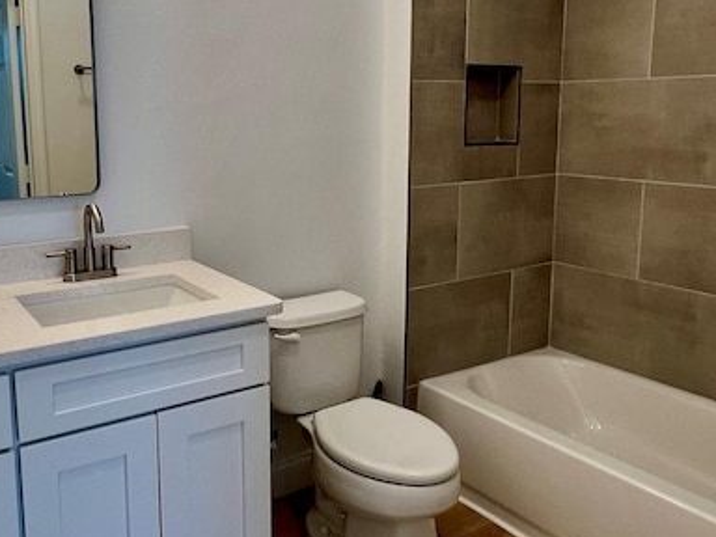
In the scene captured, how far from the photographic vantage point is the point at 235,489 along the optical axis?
1.70 m

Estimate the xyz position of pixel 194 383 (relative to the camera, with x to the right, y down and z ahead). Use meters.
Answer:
(-0.38, 0.26, 1.58)

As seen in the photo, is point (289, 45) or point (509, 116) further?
point (509, 116)

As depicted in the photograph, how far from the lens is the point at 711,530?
1.86m

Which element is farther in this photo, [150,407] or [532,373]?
[532,373]

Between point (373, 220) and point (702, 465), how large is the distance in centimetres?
135

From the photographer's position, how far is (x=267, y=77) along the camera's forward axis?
2136 millimetres

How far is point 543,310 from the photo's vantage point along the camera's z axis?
2975 millimetres

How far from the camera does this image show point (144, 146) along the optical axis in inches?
75.3

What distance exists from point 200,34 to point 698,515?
72.9 inches

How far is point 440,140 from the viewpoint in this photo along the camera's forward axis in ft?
8.09

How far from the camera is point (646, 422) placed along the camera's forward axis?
2.66 m

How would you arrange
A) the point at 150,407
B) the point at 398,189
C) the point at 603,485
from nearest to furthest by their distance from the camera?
the point at 150,407
the point at 603,485
the point at 398,189

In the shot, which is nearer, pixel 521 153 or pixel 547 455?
pixel 547 455

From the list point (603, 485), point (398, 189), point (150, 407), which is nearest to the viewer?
point (150, 407)

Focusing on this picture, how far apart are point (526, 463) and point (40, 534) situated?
1.47m

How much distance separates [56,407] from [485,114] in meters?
1.95

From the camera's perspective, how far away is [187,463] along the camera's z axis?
1.60 meters

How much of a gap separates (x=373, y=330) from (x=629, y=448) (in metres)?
0.99

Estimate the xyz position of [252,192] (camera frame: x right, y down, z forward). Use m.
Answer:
(-0.34, -0.24, 2.18)

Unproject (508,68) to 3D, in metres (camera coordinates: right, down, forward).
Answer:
(0.55, -0.75, 2.60)

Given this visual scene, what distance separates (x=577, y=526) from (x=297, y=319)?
40.2 inches

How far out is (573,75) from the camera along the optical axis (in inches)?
108
